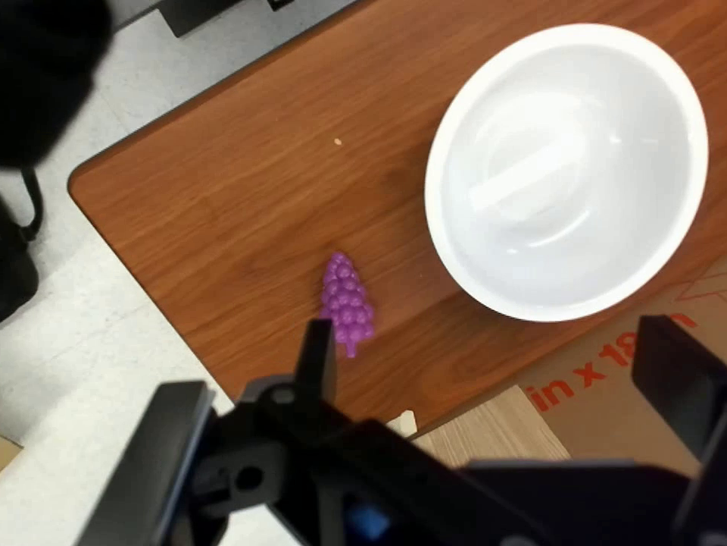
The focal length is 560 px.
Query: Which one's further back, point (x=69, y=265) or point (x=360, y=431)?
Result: point (x=69, y=265)
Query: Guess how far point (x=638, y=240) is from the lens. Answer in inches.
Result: 16.6
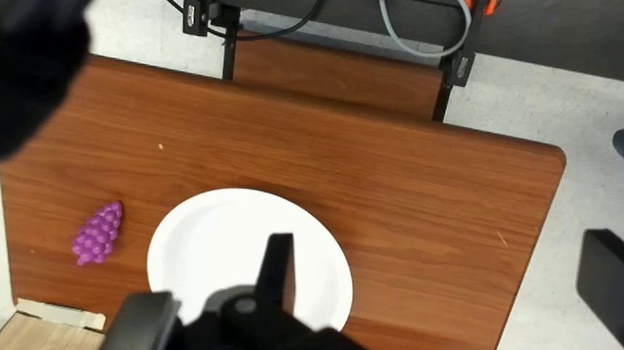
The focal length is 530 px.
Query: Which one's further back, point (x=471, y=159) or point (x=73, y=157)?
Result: point (x=73, y=157)
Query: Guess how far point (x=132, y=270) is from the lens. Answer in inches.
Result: 25.1
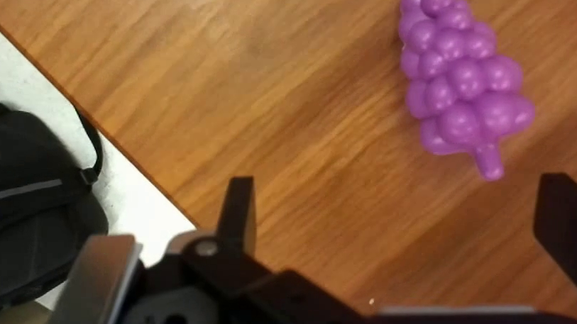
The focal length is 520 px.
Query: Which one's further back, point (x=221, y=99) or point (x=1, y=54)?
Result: point (x=1, y=54)
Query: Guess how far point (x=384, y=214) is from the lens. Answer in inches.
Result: 9.1
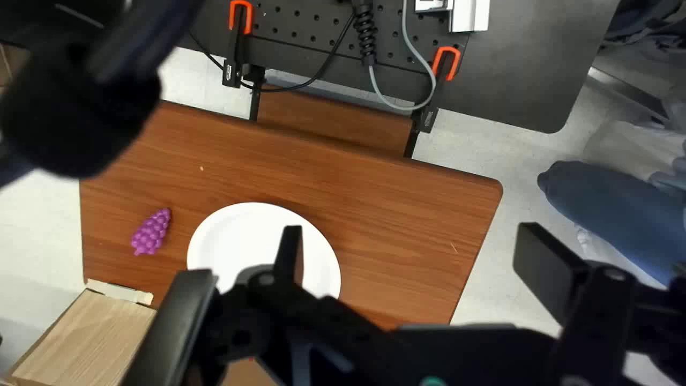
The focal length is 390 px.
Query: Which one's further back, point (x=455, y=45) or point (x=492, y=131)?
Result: point (x=492, y=131)
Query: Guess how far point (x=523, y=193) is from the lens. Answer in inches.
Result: 52.2
